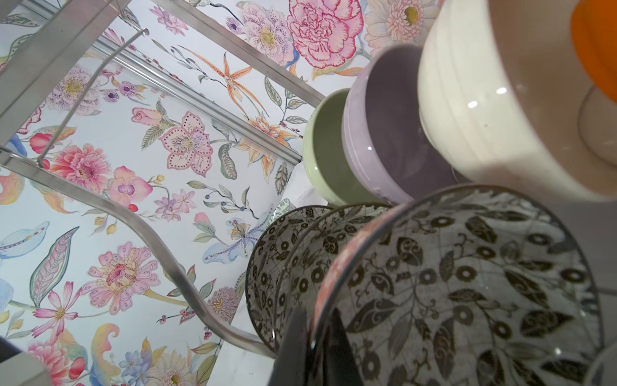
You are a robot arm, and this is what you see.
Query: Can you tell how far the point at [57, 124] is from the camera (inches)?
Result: 24.3 in
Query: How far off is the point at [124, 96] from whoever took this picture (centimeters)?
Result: 67.8 cm
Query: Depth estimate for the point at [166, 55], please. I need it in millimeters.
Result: 626 mm
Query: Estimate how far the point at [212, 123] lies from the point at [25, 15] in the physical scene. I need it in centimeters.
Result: 48.4 cm
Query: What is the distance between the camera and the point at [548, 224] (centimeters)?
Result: 10.0 cm
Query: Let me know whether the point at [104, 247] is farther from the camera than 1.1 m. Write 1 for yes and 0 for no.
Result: 0
